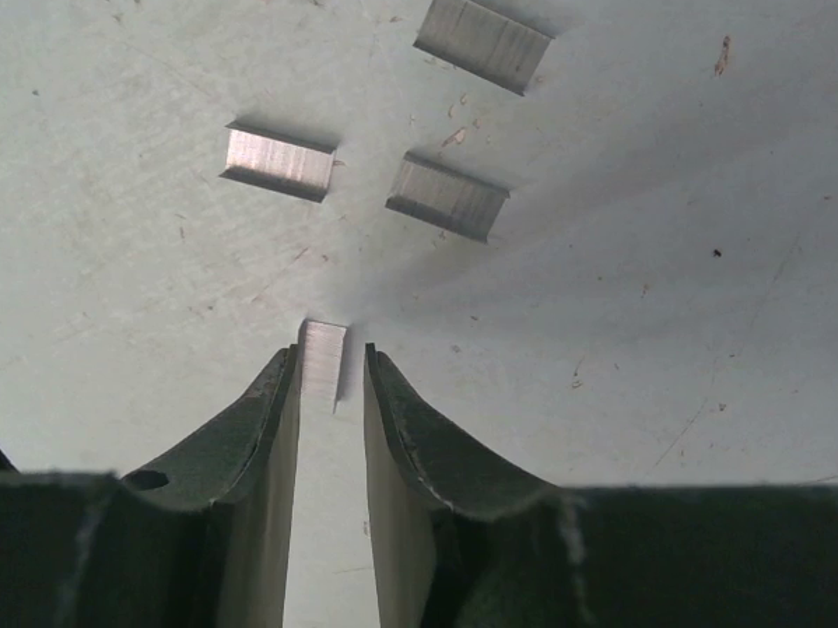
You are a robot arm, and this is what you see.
[request] What length does the small grey strip at (469, 34) have in centimeters?
[reply] 2.6 centimeters
[request] Tell me how far into the scene the small grey strip at (469, 34) sits, measured from the camera. Measure in centimeters.
[reply] 12.8 centimeters
